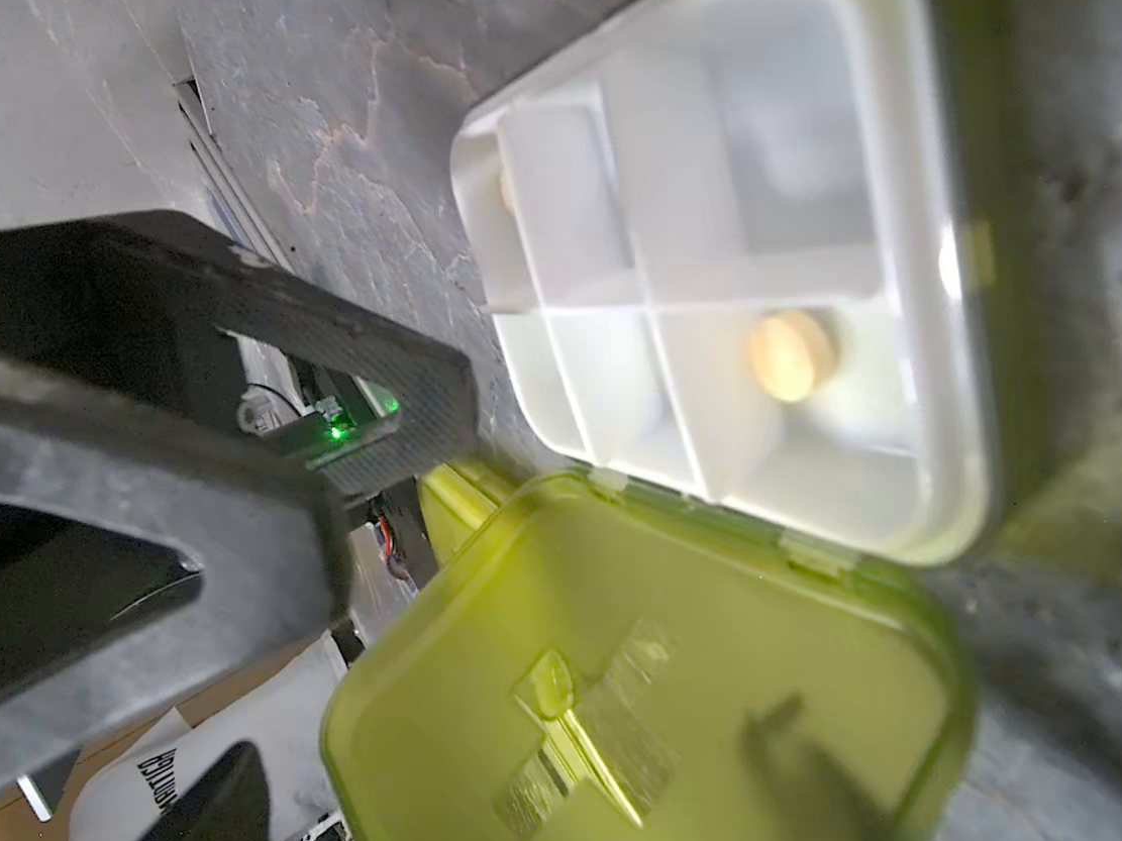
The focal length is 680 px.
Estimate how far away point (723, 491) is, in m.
0.093
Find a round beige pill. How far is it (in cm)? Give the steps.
Pixel: (789, 345)
Opposite edges: (755, 377), (828, 331)
Apparent size = sqrt((828 - 755)^2 + (377 - 331)^2) = 86 px
True size ≈ 1.0 cm
Depth = focal length * true size / apparent size = 680 * 1.0 / 86 = 7.9 cm
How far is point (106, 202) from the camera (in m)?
0.516
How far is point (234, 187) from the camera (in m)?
0.455
